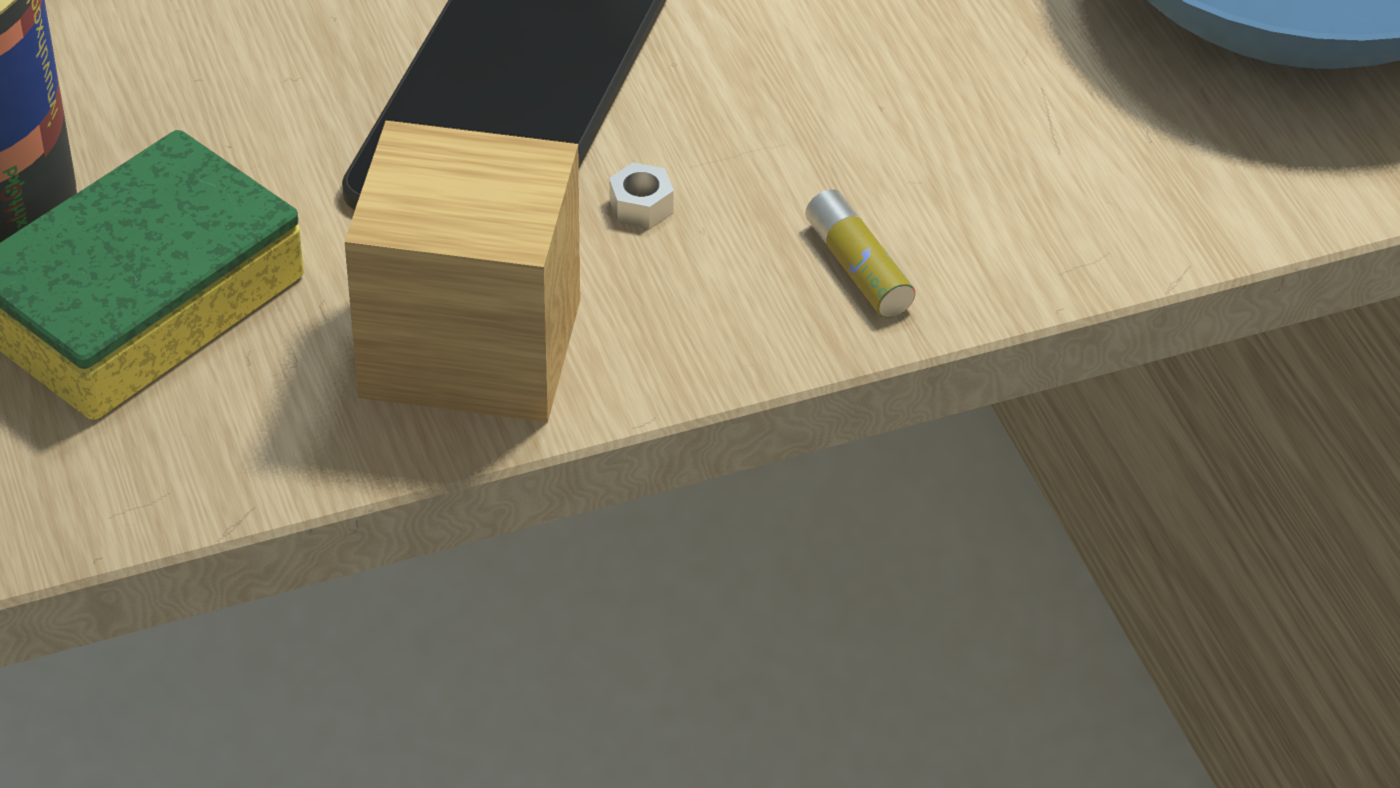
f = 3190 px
point (1114,433)/the nut seen at (641,184) farther from lens	point (1114,433)
farther object (the block seen at (465,270) | point (403,53))	point (403,53)
point (106,329) depth	98cm
depth reading for the battery seen at (860,253)	103cm
distance between the battery seen at (860,253) and the sponge seen at (142,271)	23cm
the sponge seen at (142,271) z distance from camera	100cm
